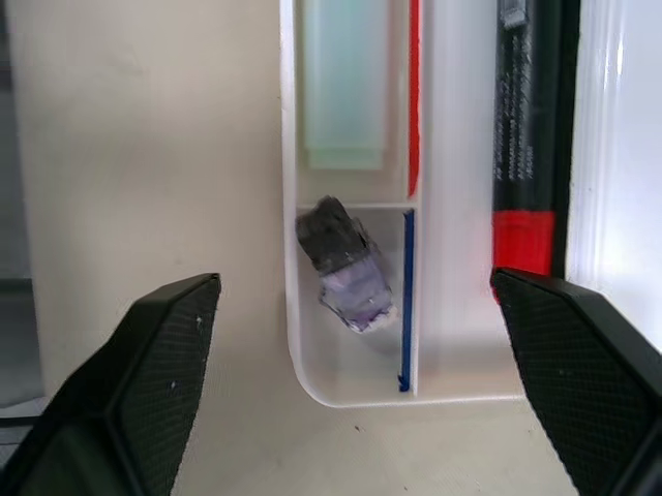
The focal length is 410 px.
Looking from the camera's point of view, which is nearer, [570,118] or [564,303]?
[564,303]

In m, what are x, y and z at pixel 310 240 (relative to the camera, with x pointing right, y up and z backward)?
(-0.004, 0.002, -0.122)

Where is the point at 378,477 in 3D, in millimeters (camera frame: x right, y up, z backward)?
(20, -86, -151)

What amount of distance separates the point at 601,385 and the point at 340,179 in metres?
0.10

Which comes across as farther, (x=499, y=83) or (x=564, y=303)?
(x=499, y=83)

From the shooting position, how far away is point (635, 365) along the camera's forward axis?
6.0 centimetres

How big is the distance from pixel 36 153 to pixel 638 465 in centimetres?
17.4

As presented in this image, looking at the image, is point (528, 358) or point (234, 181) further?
point (234, 181)

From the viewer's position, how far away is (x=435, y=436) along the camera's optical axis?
0.15 meters

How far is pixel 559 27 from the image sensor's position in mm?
119

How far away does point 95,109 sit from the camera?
13.7 cm

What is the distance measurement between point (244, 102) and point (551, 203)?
105 mm

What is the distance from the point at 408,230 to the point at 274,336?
5.9cm

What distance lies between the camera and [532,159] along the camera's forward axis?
125 mm

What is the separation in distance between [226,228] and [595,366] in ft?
0.37

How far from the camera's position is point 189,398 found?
0.08 m

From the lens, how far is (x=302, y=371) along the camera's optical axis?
142 millimetres

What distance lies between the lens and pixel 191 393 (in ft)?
0.27

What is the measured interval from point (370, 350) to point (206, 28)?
4.89 inches

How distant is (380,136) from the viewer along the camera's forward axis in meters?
0.14

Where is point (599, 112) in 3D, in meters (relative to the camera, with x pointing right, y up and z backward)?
(0.092, 0.046, -0.135)
